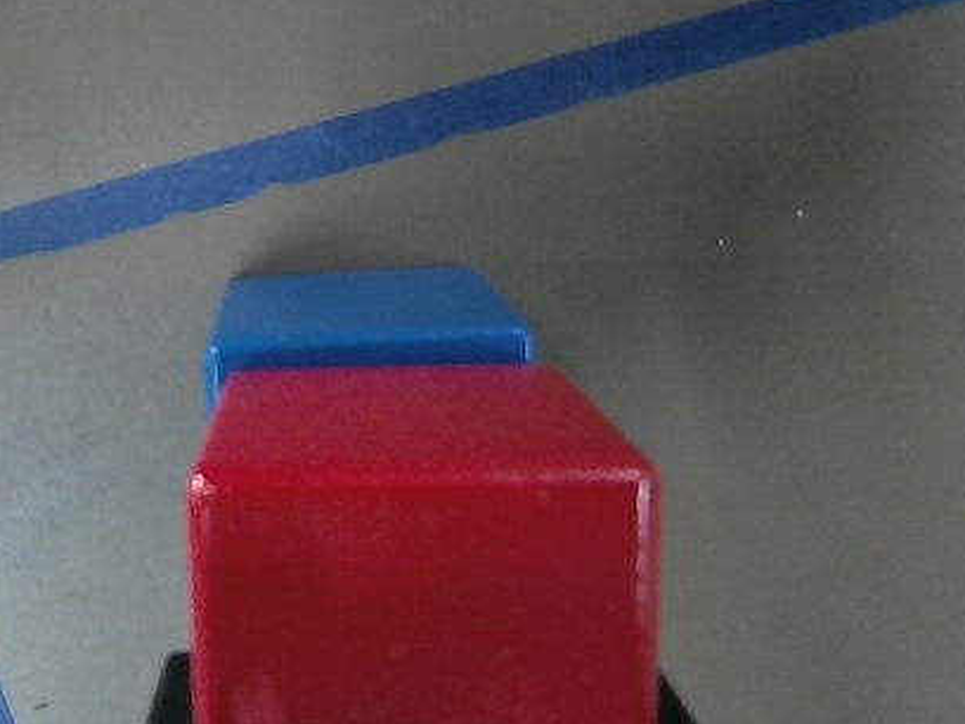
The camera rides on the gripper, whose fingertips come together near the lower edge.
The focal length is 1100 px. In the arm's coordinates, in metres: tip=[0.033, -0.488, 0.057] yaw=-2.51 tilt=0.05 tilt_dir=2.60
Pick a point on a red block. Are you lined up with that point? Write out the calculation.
Red block: pixel (426, 538)
Spot straight below the gripper: (377, 551)
Offset right in the image ≈ -0.002 m
Offset up in the image ≈ 0.042 m
Image right, in the arm's axes = (cos(yaw), sin(yaw)) = (cos(-2.51), sin(-2.51)) = (-0.807, -0.590)
Image up, in the arm's axes = (-sin(yaw), cos(yaw)) = (0.590, -0.807)
Move = offset right * image right + offset up * image up = -0.002 * (-0.807, -0.590) + 0.042 * (0.590, -0.807) = (0.026, -0.033) m
Goal = tip + move = (0.033, -0.488) + (0.026, -0.033) = (0.059, -0.521) m
Distance to move = sqrt(0.026^2 + (-0.033)^2) = 0.042 m
Lined up (within 0.02 m)? 0.042 >= 0.02, so no
